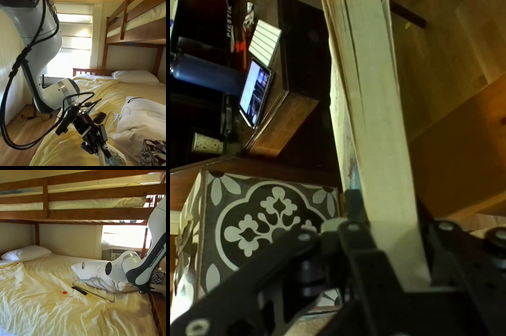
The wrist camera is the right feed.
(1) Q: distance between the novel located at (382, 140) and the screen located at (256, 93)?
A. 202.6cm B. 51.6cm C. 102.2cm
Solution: C.
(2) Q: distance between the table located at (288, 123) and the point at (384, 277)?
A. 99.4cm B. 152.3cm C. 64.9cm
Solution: A.
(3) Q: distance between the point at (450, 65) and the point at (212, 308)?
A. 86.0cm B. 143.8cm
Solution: B.
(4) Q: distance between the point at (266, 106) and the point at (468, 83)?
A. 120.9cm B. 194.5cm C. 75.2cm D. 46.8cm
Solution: C.
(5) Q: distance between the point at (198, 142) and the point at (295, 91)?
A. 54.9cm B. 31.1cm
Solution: A.
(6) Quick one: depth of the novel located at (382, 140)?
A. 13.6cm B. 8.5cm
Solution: A.
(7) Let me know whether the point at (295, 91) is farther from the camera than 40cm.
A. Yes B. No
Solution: A.
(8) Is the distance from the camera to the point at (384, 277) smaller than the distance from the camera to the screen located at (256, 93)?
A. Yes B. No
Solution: A.
